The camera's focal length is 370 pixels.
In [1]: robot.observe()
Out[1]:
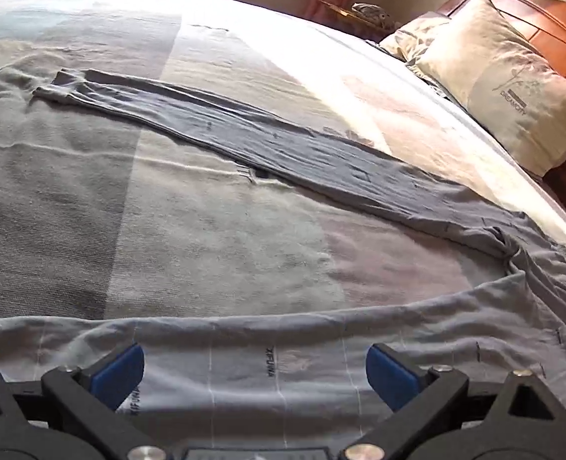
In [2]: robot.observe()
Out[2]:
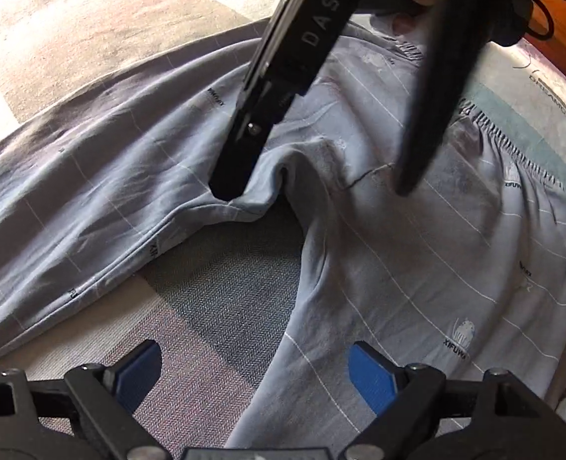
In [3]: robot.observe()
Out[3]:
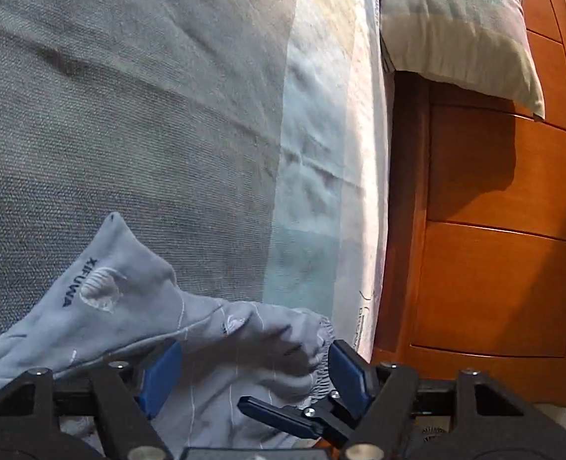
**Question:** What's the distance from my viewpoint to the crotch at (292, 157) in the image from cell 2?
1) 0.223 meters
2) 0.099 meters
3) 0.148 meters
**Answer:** 1

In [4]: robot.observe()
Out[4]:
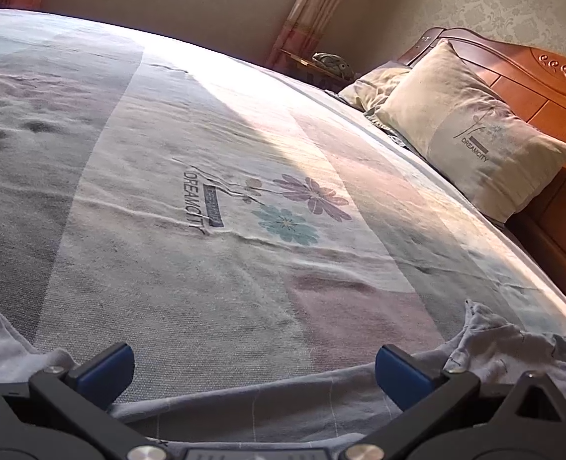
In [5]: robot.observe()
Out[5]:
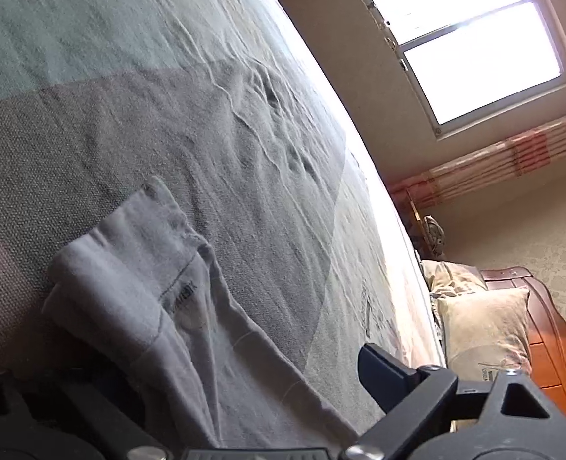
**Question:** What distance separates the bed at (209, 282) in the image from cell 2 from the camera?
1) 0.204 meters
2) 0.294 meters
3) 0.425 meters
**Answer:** 1

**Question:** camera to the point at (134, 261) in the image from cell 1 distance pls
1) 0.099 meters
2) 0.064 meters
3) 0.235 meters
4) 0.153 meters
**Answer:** 3

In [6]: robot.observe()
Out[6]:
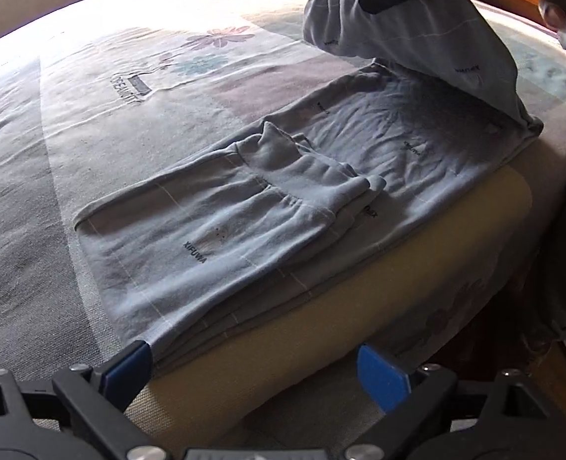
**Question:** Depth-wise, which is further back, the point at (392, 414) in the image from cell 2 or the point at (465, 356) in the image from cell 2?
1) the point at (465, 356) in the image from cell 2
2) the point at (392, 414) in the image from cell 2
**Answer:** 1

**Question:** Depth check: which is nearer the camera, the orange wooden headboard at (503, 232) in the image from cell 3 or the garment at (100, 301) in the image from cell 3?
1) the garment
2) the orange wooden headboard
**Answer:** 1

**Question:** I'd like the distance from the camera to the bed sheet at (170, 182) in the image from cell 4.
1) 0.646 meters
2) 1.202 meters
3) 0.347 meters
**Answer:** 3

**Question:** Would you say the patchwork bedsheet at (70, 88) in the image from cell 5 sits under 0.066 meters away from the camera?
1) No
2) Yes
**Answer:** 1

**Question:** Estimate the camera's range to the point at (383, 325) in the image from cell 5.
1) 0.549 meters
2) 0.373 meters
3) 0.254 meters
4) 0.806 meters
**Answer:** 1

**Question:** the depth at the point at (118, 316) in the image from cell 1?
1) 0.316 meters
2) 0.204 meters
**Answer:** 2

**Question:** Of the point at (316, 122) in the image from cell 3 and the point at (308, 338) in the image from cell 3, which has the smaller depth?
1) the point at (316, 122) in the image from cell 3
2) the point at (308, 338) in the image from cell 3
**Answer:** 2

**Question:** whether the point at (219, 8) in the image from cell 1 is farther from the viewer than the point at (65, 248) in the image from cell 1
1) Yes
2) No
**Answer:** 1

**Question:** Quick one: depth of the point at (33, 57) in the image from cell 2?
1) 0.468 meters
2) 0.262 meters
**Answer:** 2

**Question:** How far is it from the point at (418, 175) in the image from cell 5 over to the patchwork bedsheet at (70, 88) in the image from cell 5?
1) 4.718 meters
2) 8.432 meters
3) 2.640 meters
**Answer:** 3

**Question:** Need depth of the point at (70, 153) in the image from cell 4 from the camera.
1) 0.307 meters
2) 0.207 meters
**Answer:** 1

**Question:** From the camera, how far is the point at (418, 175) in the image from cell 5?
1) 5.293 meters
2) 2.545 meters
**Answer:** 2

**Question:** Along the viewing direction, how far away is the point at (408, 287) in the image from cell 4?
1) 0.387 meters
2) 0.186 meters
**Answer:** 1

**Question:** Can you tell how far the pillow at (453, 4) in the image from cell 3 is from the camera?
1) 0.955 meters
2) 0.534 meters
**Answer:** 2

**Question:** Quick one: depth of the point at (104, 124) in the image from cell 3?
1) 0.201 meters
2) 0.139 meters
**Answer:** 2

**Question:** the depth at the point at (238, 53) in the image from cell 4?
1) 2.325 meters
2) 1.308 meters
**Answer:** 1

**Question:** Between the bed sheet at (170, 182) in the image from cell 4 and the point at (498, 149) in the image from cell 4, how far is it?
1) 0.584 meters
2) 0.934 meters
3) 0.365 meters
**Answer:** 2

